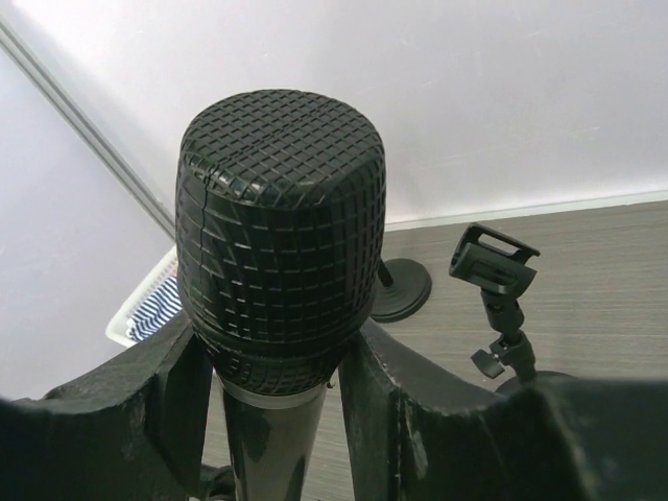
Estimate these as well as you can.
What depth does the camera see the spot at pixel 357,162 at? (in cm) Tell me briefly. Answer: About 7.3 centimeters from the camera.
How far do you reckon the spot at pixel 509,266 is from the spot at pixel 600,48? (in cm) Answer in a sentence. Answer: I'd say 37.1 centimeters.
What's the range from the camera to the spot at pixel 44,187? (in cm) Tell me briefly. Answer: 81.8 centimeters or so.
More than 20 centimeters between the camera and the spot at pixel 509,266? Answer: Yep
The spot at pixel 141,386 is how far from the camera? (in cm) Answer in a sentence. Answer: Its depth is about 7.4 centimeters.
Between the spot at pixel 377,301 and the spot at pixel 141,386, what's the distance? (in cm) Answer in a sentence. Answer: The distance is about 59.2 centimeters.
